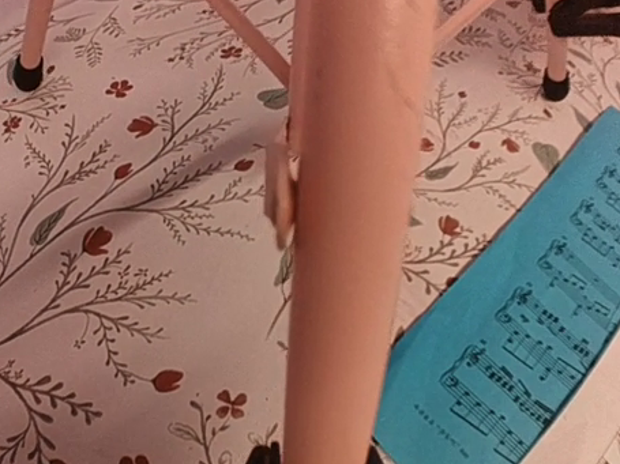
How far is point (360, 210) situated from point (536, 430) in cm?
17.2

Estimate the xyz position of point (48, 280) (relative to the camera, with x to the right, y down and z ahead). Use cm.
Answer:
(-11.7, 2.2, 18.4)

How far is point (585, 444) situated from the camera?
15.8 centimetres

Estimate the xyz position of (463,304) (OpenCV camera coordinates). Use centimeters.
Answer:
(6.7, 3.1, 19.3)

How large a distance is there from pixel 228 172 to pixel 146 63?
0.363ft

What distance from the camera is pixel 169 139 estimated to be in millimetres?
234

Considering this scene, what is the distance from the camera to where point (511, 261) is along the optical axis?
0.676 feet

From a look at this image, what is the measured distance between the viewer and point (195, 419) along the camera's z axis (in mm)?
159

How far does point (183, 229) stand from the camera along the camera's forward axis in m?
0.20

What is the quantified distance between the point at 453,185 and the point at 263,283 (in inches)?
4.33

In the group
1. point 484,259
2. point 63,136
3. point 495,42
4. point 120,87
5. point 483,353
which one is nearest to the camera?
point 483,353

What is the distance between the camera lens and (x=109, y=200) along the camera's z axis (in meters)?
0.21

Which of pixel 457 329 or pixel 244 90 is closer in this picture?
pixel 457 329

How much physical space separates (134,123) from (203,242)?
9.0 cm

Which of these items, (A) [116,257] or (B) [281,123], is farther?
(B) [281,123]

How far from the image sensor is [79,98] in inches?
9.80

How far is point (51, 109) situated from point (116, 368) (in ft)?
0.55

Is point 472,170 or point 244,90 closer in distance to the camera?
point 472,170

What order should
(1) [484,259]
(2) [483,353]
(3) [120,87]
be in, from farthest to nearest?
(3) [120,87], (1) [484,259], (2) [483,353]

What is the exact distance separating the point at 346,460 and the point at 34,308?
0.17 metres

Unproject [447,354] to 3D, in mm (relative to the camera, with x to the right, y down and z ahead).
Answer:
(56, 50, 180)

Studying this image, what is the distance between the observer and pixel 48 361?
0.17 metres

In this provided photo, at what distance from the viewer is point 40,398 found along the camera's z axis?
0.16 metres
